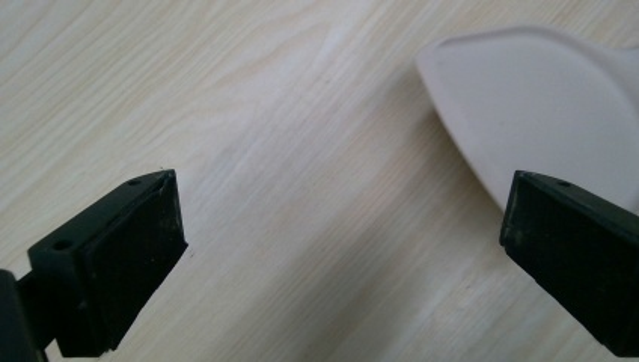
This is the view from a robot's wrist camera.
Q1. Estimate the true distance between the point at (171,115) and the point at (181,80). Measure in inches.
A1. They're about 0.8 inches apart.

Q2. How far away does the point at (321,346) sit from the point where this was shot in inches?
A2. The point at (321,346) sits about 5.7 inches away.

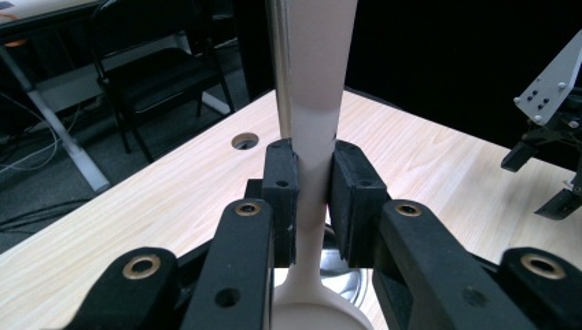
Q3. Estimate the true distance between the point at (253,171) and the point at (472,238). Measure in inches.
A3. They're about 12.5 inches apart.

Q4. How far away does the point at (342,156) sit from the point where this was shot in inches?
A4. The point at (342,156) sits about 3.7 inches away.

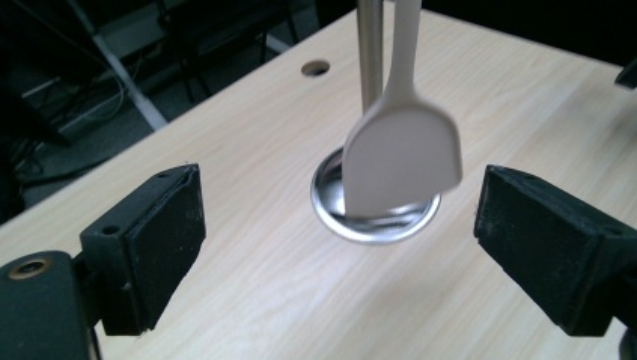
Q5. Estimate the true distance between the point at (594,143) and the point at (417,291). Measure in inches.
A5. They're about 11.0 inches apart.

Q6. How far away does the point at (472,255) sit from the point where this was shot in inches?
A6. The point at (472,255) sits about 12.6 inches away.

